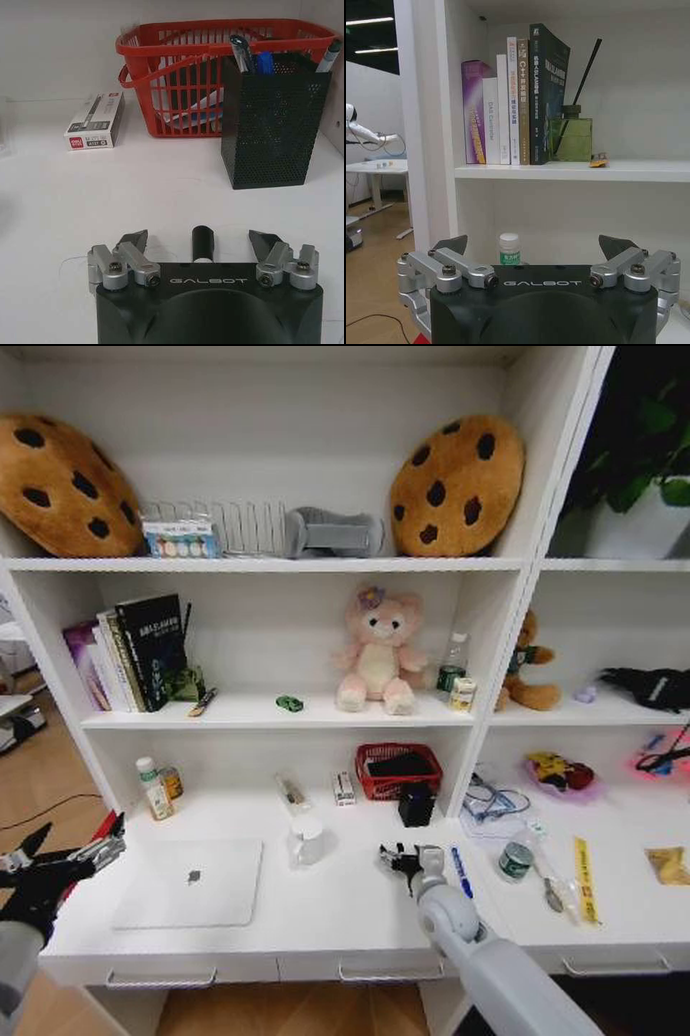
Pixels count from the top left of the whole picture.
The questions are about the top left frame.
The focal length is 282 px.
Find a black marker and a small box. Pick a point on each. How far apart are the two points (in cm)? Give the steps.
Black marker: pixel (203, 244), depth ~ 20.1 cm
Small box: pixel (96, 120), depth ~ 36.7 cm
Offset across the image ~ 17.7 cm
Depth offset = 36.7 - 20.1 = 16.6 cm
Total distance = sqrt(offset across the image**2 + depth offset**2) = sqrt(17.7**2 + 16.6**2) = 24.3 cm
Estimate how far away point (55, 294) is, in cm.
19.1
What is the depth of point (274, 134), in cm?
24.3
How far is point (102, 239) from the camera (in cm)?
23.0
